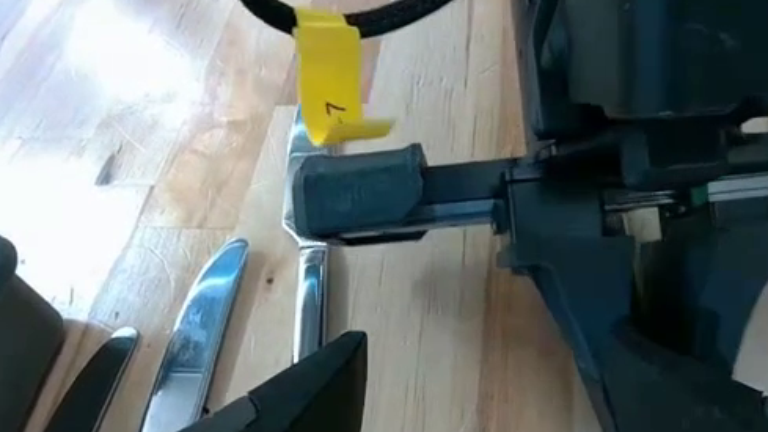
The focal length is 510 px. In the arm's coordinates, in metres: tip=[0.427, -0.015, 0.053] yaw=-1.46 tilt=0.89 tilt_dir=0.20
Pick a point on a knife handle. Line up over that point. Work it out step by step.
Knife handle: at (311, 277)
Going straight down, the gripper lands at: (497, 419)
Error right in the image: about -0.065 m
Error up in the image: about 0.052 m
Image right, in the arm's axes = (cos(yaw), sin(yaw)) = (cos(-1.46), sin(-1.46)) = (0.111, -0.994)
Image up, in the arm's axes = (-sin(yaw), cos(yaw)) = (0.994, 0.111)
Move = error right * image right + error up * image up = -0.065 * (0.111, -0.994) + 0.052 * (0.994, 0.111) = (0.044, 0.070) m
Goal = tip + move = (0.427, -0.015) + (0.044, 0.070) = (0.471, 0.055) m
Distance to move = sqrt(0.044^2 + 0.070^2) = 0.083 m
Lined up to begin with (within 0.02 m)? 0.083 >= 0.02, so no
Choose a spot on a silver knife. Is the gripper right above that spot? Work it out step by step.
Silver knife: at (179, 393)
Going straight down, the gripper lands at: (497, 419)
Error right in the image: about -0.105 m
Error up in the image: about 0.011 m
Image right, in the arm's axes = (cos(yaw), sin(yaw)) = (cos(-1.46), sin(-1.46)) = (0.111, -0.994)
Image up, in the arm's axes = (-sin(yaw), cos(yaw)) = (0.994, 0.111)
Move = error right * image right + error up * image up = -0.105 * (0.111, -0.994) + 0.011 * (0.994, 0.111) = (-0.001, 0.106) m
Goal = tip + move = (0.427, -0.015) + (-0.001, 0.106) = (0.426, 0.091) m
Distance to move = sqrt((-0.001)^2 + 0.106^2) = 0.106 m
Lined up (within 0.02 m)? 0.106 >= 0.02, so no
